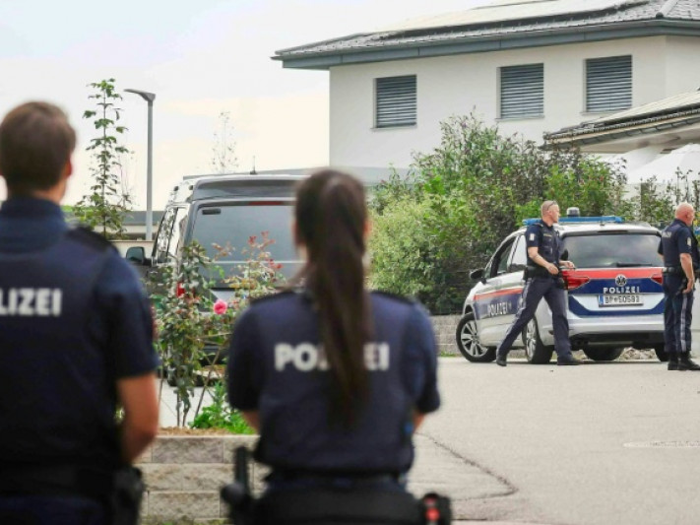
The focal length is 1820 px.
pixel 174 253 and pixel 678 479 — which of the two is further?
pixel 174 253

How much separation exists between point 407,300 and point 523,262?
1798 cm

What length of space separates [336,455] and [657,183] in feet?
103

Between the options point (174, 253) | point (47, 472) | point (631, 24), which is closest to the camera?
point (47, 472)

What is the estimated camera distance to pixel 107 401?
4050 millimetres

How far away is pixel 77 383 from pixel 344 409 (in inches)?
23.1

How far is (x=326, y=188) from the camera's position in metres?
4.00

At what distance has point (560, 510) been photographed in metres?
9.17

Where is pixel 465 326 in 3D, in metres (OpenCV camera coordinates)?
(1.48, 0.82, 23.42)

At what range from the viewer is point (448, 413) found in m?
14.8

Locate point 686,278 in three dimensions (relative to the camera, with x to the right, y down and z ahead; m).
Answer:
(3.54, 0.17, 19.14)

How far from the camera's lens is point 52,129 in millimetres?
4067

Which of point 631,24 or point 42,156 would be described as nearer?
point 42,156

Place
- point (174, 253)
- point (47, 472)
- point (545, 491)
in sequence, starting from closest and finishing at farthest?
point (47, 472) < point (545, 491) < point (174, 253)

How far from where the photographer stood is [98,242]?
4082mm

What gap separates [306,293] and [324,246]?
126mm

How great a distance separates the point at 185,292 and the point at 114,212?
23788 mm

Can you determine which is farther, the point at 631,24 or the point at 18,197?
the point at 631,24

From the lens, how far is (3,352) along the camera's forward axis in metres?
4.00

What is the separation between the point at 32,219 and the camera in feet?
13.4

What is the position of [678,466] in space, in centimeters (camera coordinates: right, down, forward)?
(197, 122, 1091)

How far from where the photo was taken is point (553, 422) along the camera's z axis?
1388 centimetres

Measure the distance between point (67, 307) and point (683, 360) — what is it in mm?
16241
